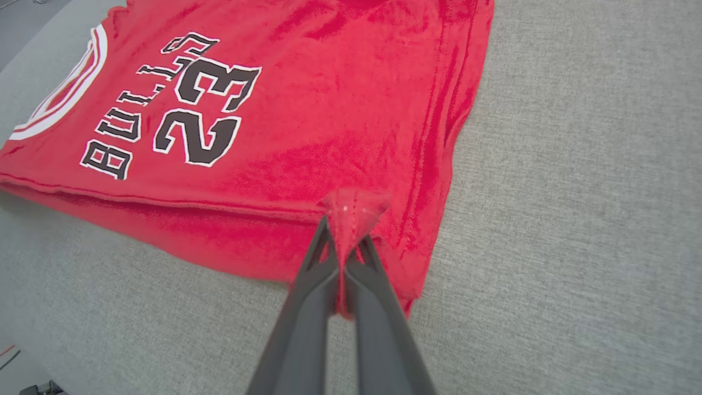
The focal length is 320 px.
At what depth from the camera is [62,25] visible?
1.332 feet

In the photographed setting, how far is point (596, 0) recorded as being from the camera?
0.20m

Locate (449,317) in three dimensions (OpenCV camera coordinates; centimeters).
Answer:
(4.5, 5.5, 14.6)

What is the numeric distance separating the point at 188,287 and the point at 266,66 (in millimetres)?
156

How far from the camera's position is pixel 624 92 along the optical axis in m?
0.17

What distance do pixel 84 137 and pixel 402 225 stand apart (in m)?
0.27

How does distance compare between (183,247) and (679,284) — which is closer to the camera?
(679,284)

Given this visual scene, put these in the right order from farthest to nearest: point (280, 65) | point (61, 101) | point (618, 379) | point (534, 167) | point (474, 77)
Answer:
1. point (61, 101)
2. point (280, 65)
3. point (474, 77)
4. point (534, 167)
5. point (618, 379)

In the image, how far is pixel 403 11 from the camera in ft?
0.70

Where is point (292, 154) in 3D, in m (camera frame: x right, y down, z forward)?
(-0.035, -0.025, 0.184)

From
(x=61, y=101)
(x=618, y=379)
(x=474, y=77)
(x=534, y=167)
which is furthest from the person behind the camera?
(x=61, y=101)

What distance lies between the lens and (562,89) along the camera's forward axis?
0.18m

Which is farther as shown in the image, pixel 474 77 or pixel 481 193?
pixel 474 77

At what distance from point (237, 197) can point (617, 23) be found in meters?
0.25

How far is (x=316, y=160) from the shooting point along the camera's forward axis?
17.9 centimetres

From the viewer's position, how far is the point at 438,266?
15.5 cm

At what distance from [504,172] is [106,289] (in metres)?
0.25

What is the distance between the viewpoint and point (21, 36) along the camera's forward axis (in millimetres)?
1361

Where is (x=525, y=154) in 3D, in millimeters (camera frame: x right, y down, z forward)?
(89, -22, 165)

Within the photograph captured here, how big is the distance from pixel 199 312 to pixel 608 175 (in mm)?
224

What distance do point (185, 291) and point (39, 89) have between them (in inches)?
13.92

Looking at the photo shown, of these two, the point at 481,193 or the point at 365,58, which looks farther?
the point at 365,58

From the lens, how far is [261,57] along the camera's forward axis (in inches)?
8.98
